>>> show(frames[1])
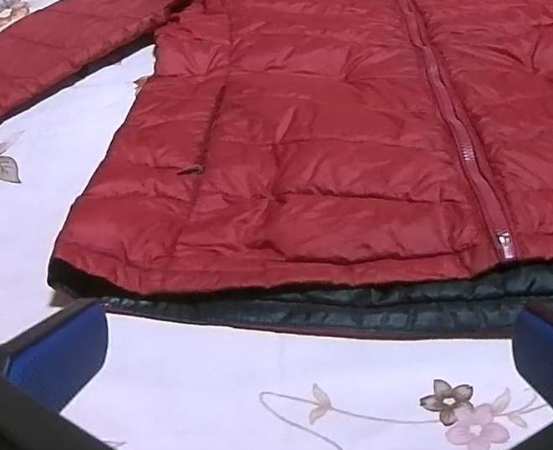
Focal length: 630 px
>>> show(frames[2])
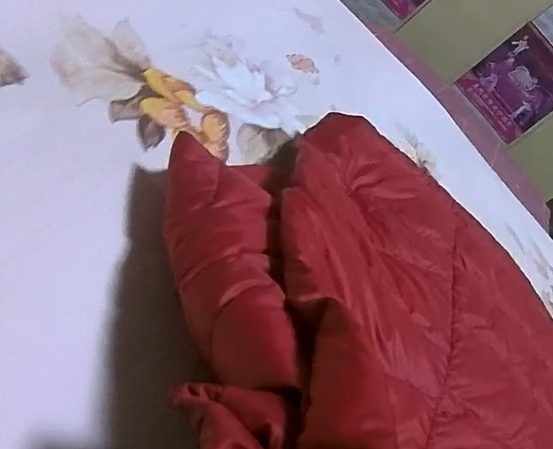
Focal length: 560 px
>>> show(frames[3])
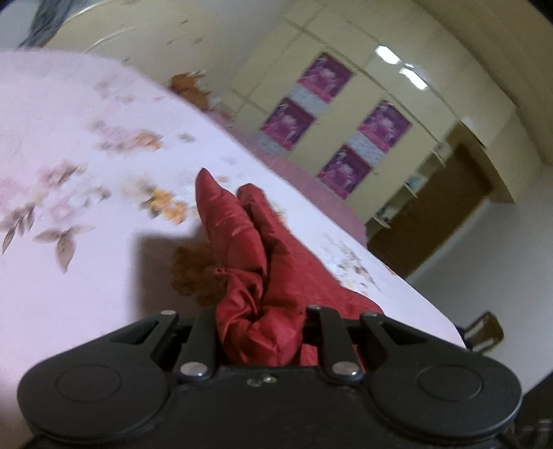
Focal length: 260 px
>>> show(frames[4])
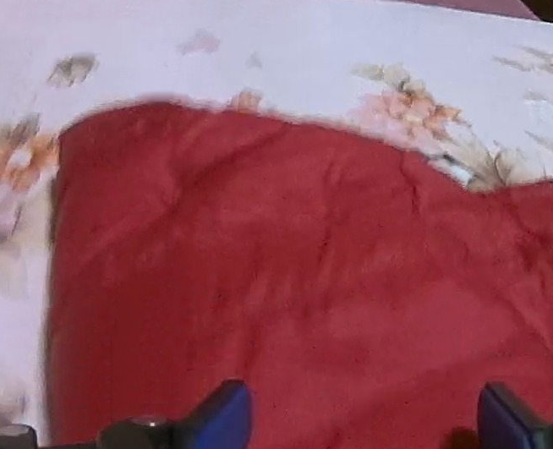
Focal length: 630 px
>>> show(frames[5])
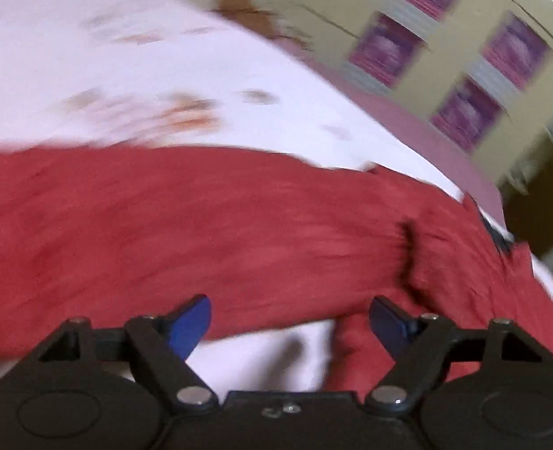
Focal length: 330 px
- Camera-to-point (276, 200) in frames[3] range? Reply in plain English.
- Its depth is about 25.2 inches.
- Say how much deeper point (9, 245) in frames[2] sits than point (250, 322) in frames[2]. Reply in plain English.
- Point (9, 245) in frames[2] sits 1.0 inches further back.
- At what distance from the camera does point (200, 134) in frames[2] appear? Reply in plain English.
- Close to 11.3 inches.
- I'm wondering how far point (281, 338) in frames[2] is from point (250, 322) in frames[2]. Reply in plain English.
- About 0.4 inches apart.
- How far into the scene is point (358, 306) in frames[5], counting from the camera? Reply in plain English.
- 8.8 inches from the camera.
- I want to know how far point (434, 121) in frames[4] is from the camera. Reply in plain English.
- Its depth is about 19.4 inches.
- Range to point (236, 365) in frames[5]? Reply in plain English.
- 6.6 inches from the camera.
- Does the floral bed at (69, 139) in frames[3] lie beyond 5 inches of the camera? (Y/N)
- Y
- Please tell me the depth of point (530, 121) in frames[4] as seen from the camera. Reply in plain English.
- Looks like 20.1 inches.
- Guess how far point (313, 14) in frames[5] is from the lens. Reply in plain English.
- Somewhere near 89.1 inches.
